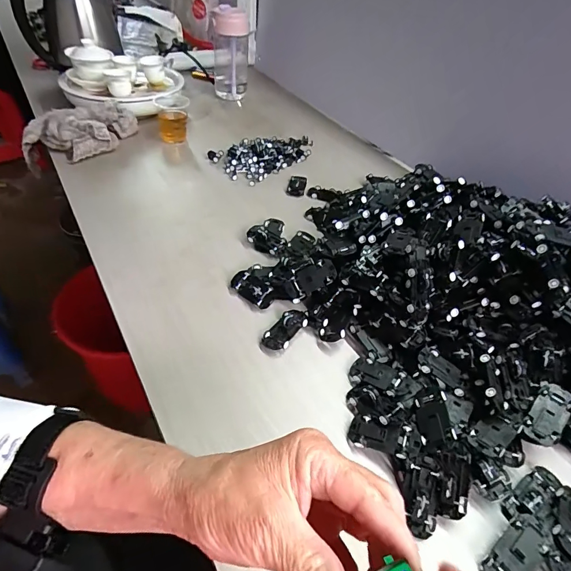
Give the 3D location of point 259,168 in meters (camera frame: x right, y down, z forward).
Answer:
(-0.046, -0.210, 0.710)

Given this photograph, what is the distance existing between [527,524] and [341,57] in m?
1.512

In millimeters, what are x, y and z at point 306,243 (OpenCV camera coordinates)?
(30, -61, 570)

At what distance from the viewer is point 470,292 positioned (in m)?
0.446

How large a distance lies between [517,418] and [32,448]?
0.403 m

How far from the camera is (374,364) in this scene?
1.412 feet

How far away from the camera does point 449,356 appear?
0.426 m

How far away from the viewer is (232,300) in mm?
495

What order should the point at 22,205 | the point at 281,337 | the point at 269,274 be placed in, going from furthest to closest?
the point at 22,205 → the point at 269,274 → the point at 281,337

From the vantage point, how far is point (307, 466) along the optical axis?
0.201 m

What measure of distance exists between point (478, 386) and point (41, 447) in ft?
1.237

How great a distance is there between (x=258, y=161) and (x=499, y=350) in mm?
503

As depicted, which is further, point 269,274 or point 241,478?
point 269,274

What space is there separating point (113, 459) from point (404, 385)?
0.278 metres

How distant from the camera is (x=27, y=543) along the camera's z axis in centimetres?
24.0

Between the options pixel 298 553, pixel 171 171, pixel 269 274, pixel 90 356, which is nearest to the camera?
pixel 298 553

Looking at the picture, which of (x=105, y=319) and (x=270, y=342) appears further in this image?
(x=105, y=319)

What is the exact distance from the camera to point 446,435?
353 millimetres

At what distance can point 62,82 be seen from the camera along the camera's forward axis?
2.622 feet

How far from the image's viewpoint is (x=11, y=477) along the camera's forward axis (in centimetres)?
23.9

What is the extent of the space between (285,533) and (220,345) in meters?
0.277

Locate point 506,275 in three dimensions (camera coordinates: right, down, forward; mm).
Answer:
(234, -10, 418)

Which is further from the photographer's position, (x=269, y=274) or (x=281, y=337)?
(x=269, y=274)
